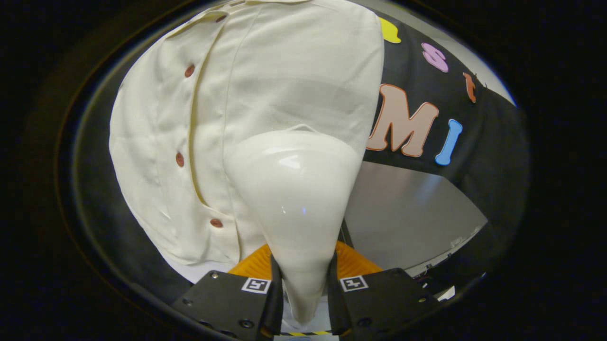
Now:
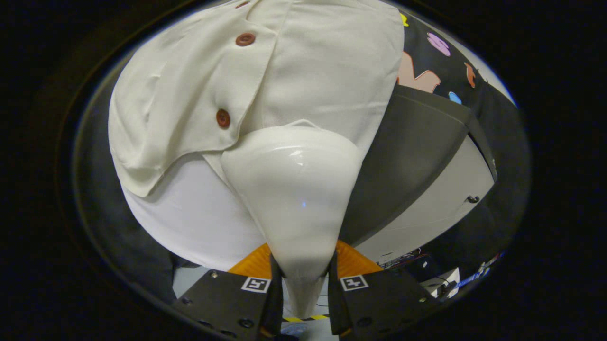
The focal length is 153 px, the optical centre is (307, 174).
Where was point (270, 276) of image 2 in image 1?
on the gripper
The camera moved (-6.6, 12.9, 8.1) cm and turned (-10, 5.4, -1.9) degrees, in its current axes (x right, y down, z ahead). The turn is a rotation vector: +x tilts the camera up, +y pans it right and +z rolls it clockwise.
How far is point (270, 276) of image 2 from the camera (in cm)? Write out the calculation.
In image 1: it moves with the camera, so can't triangulate
Depth by eye: about 7.3 cm
